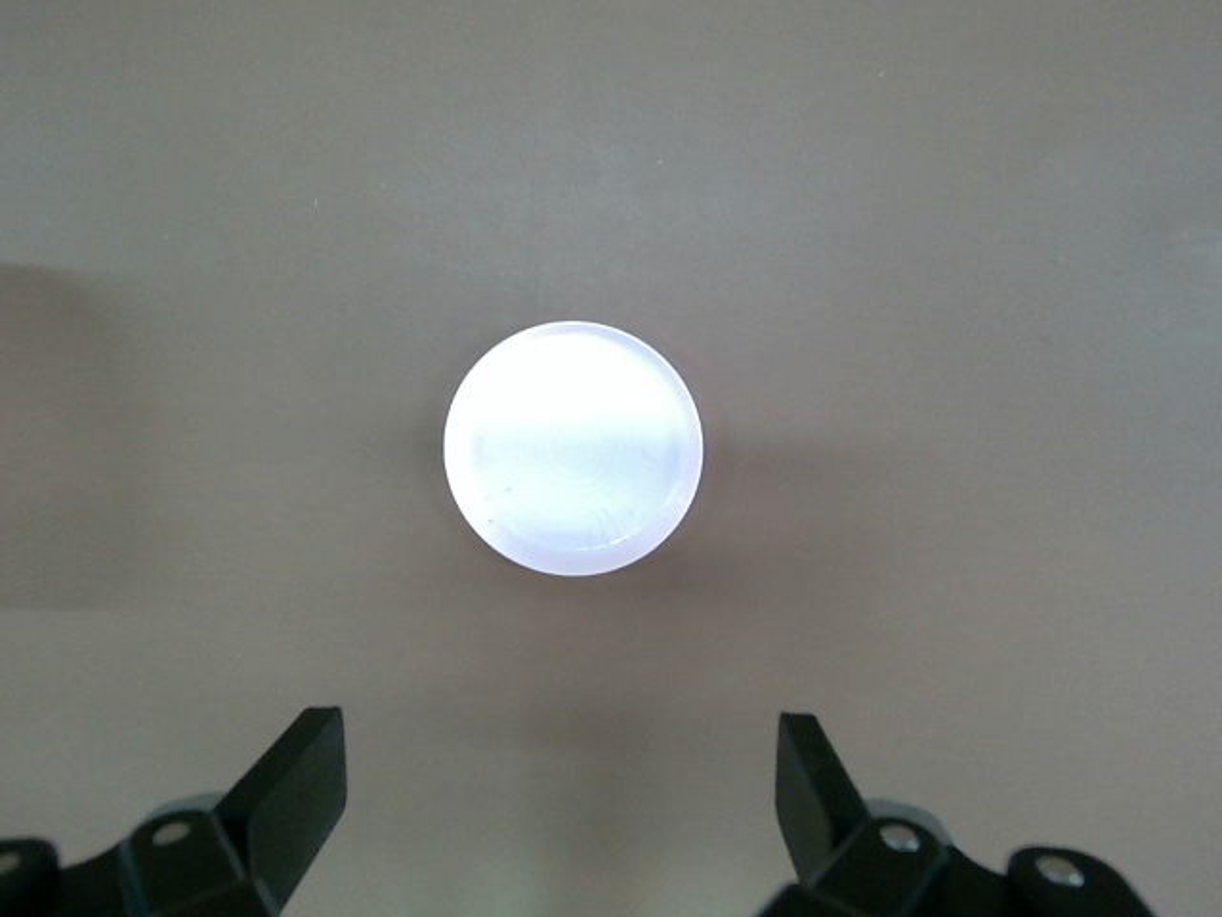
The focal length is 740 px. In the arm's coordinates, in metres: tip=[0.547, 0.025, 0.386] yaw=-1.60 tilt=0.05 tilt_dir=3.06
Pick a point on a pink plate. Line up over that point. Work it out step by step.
Pink plate: pixel (573, 472)
Where the gripper would land: (597, 454)
Offset right in the image ≈ -0.018 m
Offset up in the image ≈ -0.014 m
Image right, in the arm's axes = (cos(yaw), sin(yaw)) = (cos(-1.60), sin(-1.60)) = (-0.029, -1.000)
Image up, in the arm's axes = (-sin(yaw), cos(yaw)) = (1.000, -0.029)
Move = offset right · image right + offset up · image up = -0.018 · (-0.029, -1.000) + (-0.014) · (1.000, -0.029) = (-0.013, 0.018) m
Goal = tip + move = (0.547, 0.025) + (-0.013, 0.018) = (0.534, 0.043) m
Length of the move = √((-0.013)² + 0.018²) = 0.022 m
Lined up before the move (within 0.02 m)? 0.022 ≥ 0.02, so no
